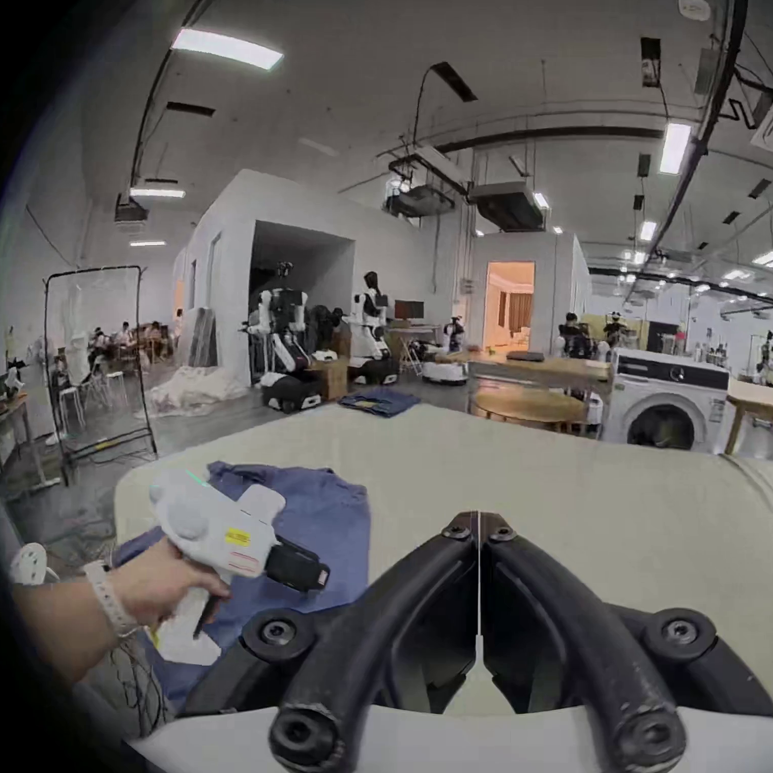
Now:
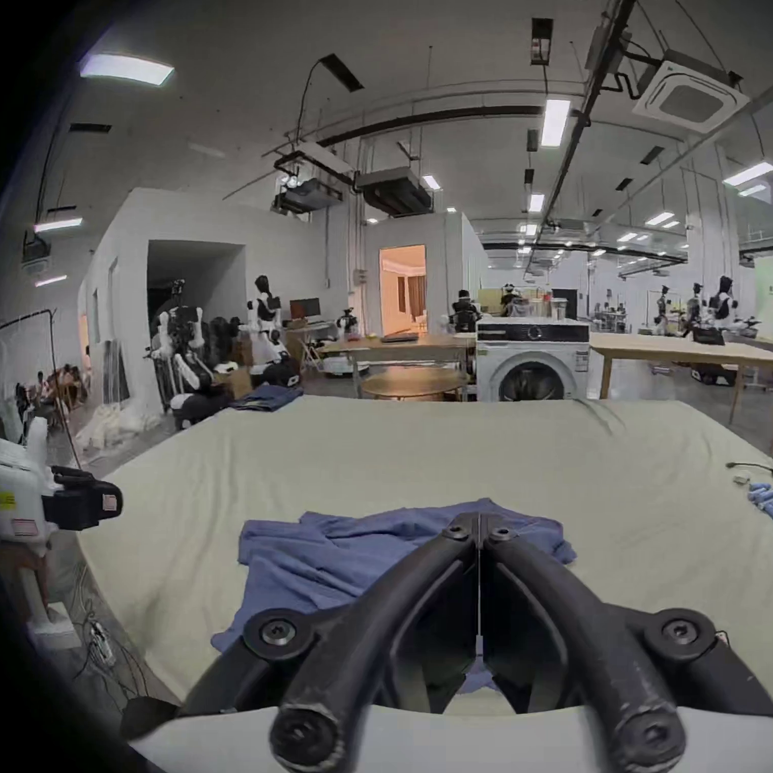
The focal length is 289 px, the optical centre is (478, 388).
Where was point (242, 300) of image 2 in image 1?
[348, 292]
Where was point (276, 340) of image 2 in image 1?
[379, 337]
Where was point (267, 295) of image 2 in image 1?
[375, 291]
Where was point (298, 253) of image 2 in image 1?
[406, 255]
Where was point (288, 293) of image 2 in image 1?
[394, 293]
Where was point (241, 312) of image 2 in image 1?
[345, 304]
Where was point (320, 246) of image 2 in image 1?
[428, 252]
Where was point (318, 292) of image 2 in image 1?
[423, 296]
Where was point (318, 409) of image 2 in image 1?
[440, 422]
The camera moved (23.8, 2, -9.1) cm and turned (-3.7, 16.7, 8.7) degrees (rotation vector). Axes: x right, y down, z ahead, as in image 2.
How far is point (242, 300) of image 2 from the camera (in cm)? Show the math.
Match in image 1: (348, 292)
Lens distortion: too large to triangulate
Estimated depth ≈ 361.2 cm
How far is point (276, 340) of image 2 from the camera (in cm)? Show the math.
Match in image 1: (379, 337)
Lens distortion: too large to triangulate
Estimated depth ≈ 325.1 cm
